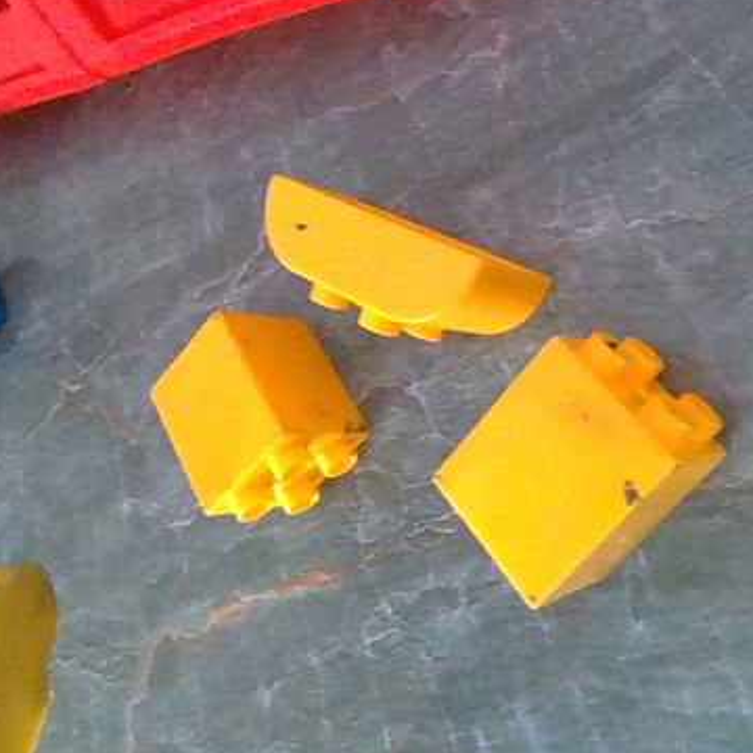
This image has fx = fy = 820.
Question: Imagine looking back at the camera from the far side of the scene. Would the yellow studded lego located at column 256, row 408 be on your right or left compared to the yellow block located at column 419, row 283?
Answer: Right

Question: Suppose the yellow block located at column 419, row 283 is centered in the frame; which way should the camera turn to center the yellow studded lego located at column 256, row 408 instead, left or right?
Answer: Left

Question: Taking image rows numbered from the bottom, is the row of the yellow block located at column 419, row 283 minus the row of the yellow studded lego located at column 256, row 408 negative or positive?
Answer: Positive

